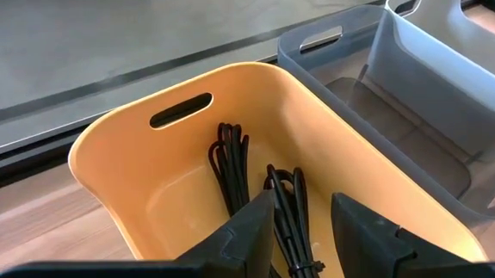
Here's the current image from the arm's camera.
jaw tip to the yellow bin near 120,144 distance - 13 centimetres
